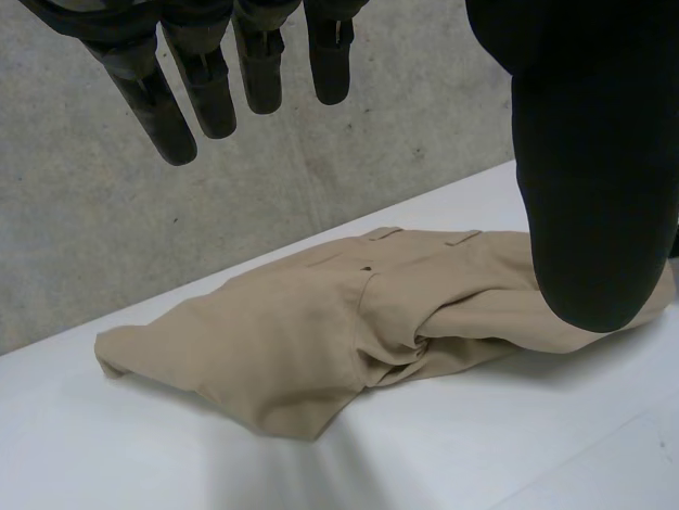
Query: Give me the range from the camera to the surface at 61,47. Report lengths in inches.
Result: 21 in.
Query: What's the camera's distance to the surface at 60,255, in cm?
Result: 60 cm.
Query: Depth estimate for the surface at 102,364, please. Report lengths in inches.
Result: 17 in.
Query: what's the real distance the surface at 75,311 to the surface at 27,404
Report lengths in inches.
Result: 8 in.
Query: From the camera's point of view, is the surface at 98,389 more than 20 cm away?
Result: Yes.
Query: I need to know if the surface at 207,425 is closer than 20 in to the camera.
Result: Yes.
